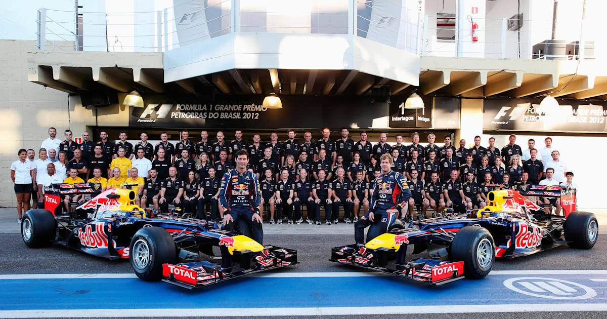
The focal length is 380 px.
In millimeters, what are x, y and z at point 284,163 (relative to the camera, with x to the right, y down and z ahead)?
(-559, 109, 11047)

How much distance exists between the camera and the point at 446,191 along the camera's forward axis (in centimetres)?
1061

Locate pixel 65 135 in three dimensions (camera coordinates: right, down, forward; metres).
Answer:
(-7.28, -0.72, 11.77)

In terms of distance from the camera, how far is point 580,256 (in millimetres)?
6738

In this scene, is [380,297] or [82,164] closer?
[380,297]

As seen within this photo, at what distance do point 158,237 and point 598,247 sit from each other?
8.02m

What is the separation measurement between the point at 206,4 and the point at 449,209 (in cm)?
840

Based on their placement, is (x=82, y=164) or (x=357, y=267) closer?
(x=357, y=267)

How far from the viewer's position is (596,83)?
40.2ft

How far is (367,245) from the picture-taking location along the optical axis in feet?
17.9

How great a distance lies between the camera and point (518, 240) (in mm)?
6156

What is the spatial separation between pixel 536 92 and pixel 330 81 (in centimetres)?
697

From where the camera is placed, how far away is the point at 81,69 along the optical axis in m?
10.9

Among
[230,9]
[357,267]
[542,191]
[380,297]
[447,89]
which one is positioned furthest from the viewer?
[447,89]

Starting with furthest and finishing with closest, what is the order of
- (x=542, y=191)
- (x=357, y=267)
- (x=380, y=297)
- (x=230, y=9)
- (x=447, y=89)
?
(x=447, y=89)
(x=230, y=9)
(x=542, y=191)
(x=357, y=267)
(x=380, y=297)

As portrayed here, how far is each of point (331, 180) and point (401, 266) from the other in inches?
231

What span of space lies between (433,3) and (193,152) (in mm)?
10910

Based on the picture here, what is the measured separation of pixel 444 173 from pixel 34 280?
9695mm

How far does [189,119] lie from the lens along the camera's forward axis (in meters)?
12.6

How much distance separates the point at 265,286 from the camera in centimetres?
502

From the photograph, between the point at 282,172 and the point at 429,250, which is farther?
the point at 282,172

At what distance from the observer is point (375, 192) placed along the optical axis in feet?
21.1

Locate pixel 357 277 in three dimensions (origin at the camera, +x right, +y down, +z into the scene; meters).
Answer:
(0.77, 1.66, 5.41)
